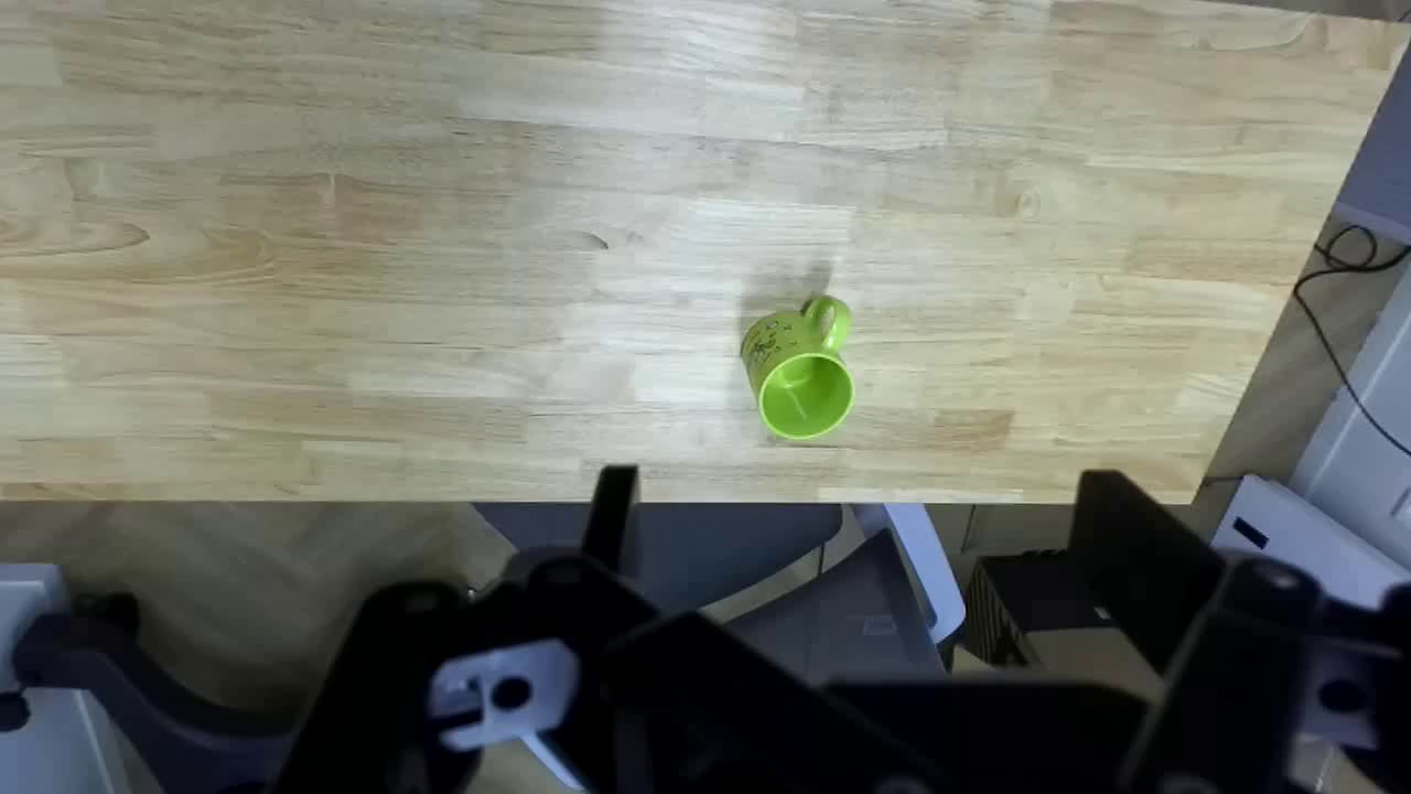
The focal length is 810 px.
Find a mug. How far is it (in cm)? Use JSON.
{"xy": [816, 400], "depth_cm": 75.7}
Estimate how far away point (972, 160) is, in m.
0.715
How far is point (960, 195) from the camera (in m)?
0.729
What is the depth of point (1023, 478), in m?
0.902
